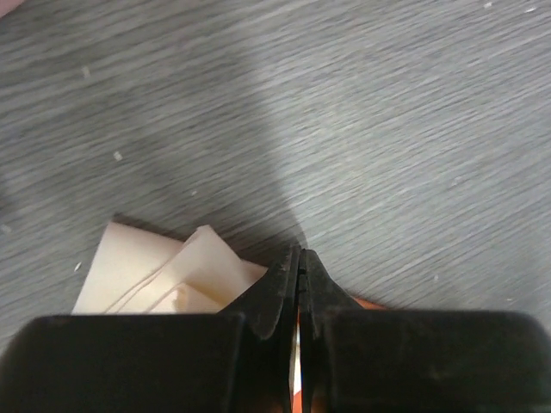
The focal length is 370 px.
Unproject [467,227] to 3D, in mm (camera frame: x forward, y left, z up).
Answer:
(169, -91, -10)

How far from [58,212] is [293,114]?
87mm

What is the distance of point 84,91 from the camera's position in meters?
0.12

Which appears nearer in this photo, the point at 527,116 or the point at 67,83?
the point at 67,83

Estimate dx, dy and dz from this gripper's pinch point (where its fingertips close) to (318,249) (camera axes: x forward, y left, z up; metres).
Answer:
(0.006, -0.009, 0.001)

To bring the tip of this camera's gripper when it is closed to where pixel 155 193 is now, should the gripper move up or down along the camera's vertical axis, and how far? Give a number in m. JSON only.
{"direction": "up", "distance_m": 0.023}

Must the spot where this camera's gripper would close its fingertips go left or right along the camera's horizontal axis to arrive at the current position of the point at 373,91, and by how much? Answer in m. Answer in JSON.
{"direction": "right", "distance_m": 0.029}

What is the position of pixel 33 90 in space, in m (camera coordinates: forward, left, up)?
(0.118, 0.073, 0.035)

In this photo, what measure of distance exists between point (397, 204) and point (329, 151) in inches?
1.57

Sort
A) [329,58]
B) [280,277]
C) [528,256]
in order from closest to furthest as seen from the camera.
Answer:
[280,277] → [329,58] → [528,256]

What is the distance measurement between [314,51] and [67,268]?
11.6cm

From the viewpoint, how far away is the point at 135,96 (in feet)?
0.41

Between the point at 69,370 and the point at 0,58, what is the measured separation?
117 millimetres

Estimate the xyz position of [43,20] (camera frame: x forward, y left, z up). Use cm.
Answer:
(11.3, 6.7, 5.4)

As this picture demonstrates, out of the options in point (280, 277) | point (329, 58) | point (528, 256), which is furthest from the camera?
point (528, 256)

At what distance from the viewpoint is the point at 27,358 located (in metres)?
0.03

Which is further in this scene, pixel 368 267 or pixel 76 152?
pixel 368 267

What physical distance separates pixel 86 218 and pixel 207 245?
0.137ft

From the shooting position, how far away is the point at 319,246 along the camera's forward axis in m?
0.15

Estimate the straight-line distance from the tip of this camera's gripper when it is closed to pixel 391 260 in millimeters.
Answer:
47

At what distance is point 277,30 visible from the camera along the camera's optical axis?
127mm

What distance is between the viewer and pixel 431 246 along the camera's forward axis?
6.59 inches

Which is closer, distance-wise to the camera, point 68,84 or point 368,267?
point 68,84

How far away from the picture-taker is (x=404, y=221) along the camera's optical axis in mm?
160

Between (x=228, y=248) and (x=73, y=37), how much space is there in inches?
3.30

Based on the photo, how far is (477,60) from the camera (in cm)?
14.5

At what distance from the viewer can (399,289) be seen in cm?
17.0
